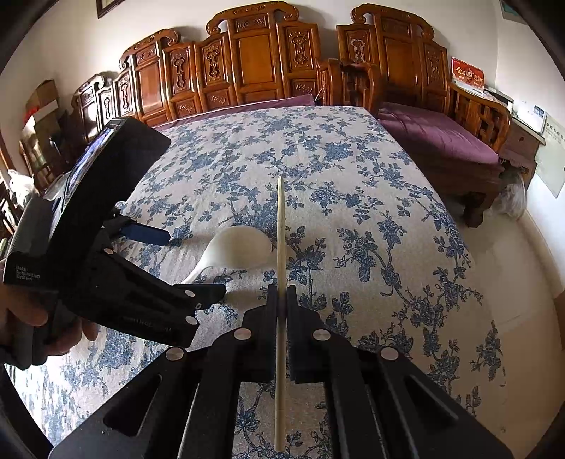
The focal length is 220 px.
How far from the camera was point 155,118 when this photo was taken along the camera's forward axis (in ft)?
3.596

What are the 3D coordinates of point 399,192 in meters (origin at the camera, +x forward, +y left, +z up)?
(0.243, -0.151, 0.058)

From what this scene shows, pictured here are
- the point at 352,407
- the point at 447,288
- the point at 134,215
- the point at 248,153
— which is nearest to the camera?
the point at 352,407

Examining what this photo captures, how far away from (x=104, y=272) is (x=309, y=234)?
0.580 feet

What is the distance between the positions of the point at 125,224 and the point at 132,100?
153.9 cm

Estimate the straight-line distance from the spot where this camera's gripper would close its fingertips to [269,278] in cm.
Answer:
5.7

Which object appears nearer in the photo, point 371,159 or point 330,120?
point 371,159

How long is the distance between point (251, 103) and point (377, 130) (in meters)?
0.875

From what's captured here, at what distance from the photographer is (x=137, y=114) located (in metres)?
1.067

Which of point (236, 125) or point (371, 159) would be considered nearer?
point (371, 159)

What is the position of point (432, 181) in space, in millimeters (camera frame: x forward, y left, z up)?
(642, -555, 210)

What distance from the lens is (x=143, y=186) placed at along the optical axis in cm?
33.0

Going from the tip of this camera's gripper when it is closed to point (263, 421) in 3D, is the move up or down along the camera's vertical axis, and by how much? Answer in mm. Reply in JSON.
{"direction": "down", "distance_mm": 87}

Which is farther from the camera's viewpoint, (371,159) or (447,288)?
(371,159)

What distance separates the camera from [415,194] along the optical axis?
0.240 meters

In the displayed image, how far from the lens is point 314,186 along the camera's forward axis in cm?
26.3

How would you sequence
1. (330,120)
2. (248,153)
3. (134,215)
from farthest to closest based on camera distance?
1. (330,120)
2. (248,153)
3. (134,215)

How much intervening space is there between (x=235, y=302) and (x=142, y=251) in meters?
0.144

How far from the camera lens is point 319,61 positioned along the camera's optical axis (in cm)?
85.3

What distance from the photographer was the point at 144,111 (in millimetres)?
1059

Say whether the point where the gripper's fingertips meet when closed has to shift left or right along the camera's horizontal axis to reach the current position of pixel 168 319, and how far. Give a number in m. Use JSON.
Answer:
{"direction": "left", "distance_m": 0.062}

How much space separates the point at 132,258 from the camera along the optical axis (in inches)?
8.55

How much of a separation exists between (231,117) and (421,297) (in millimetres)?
582

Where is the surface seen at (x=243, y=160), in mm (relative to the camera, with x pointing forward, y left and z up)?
(330, 60, 125)

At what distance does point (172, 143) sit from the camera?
17.95 inches

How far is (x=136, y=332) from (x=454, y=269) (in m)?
0.259

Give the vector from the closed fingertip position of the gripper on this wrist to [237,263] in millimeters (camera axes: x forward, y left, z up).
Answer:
(53, 38, 15)
